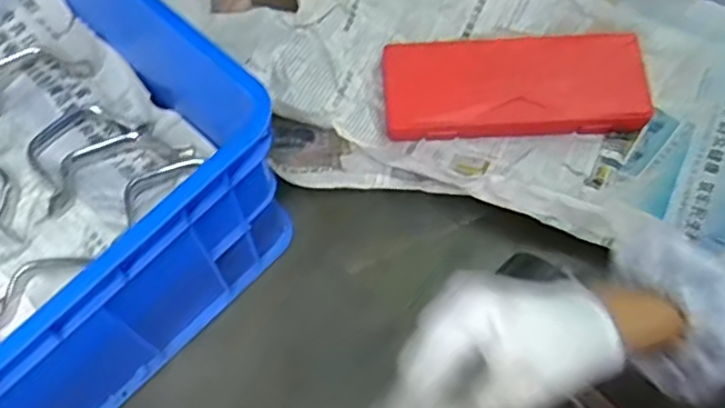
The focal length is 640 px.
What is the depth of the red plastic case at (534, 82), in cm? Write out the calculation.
Opposite edges: (383, 94), (649, 84)
Real size ≈ 26.2 cm
Size in pixels = √((649 − 383)² + (94 − 84)²) = 266 px
Depth = focal length × real size ÷ size in pixels = 640 × 26.2 ÷ 266 = 63.0 cm
